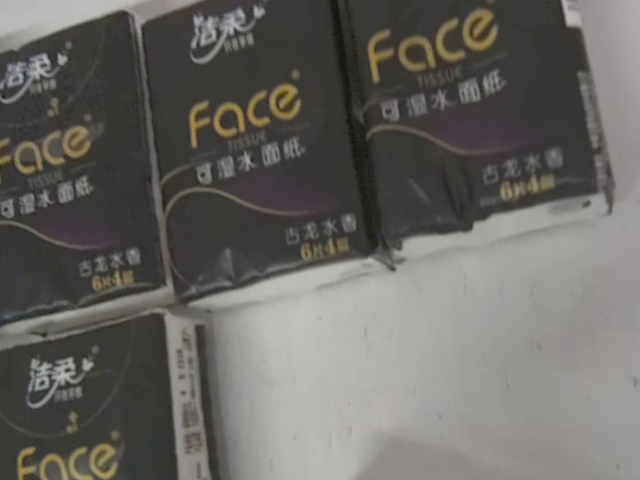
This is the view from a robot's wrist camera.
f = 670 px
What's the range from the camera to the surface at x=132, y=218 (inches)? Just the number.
5.9
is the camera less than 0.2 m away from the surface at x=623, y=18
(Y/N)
Y.
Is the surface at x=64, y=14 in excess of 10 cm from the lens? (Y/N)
Y.
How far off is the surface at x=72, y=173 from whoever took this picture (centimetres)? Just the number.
15.6
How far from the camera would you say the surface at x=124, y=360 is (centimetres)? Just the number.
14.2
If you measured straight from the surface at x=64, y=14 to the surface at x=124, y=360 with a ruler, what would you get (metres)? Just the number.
0.097
